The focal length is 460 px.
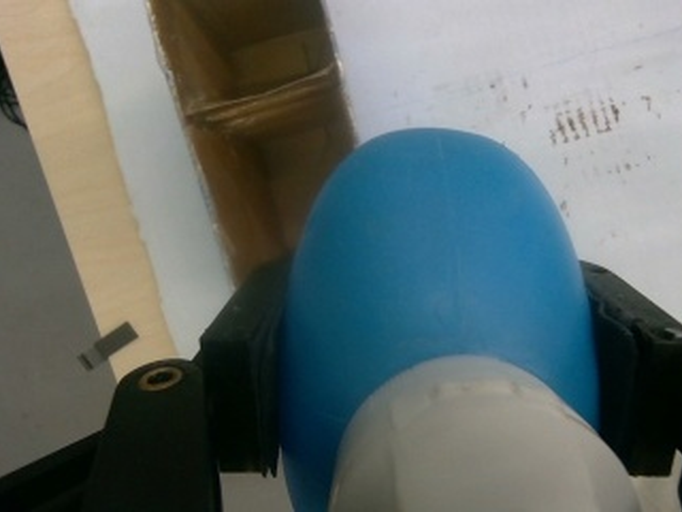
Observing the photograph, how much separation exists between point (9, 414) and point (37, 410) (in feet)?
0.242

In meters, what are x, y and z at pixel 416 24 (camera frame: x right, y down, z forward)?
(0.073, -0.222, 0.437)

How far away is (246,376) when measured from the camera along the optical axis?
0.253 feet

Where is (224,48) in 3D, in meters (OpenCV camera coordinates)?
(-0.104, -0.189, 0.430)

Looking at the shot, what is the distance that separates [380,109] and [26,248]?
3.765 ft

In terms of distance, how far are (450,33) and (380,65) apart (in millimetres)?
74

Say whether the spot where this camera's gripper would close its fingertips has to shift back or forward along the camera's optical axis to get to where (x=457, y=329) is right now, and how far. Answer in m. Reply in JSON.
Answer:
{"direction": "back", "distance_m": 0.039}

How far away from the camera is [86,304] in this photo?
1234mm

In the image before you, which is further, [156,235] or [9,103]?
[9,103]

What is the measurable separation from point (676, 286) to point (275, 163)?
0.428 m

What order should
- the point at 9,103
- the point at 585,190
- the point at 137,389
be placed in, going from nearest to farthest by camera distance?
the point at 137,389 < the point at 585,190 < the point at 9,103

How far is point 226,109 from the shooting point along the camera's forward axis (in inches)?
12.59

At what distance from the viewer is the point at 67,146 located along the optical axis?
0.498m

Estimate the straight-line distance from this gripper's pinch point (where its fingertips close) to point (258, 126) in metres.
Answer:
0.305

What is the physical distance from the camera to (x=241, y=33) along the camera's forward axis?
0.417m

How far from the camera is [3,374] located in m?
1.276

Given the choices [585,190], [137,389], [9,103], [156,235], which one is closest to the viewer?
[137,389]

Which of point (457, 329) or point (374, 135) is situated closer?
point (457, 329)

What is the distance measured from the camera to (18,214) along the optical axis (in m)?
1.228

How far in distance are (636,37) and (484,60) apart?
5.91 inches

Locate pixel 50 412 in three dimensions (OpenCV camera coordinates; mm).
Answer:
(-758, 411, 1279)

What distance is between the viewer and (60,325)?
1.248m

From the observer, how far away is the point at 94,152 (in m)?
0.495

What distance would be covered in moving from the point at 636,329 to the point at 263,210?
362mm

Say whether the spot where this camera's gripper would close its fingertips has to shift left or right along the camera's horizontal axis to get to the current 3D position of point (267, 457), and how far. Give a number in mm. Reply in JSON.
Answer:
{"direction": "left", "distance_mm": 32}

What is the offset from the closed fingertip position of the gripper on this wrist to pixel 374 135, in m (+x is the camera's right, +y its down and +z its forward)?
(0.014, -0.125, 0.339)
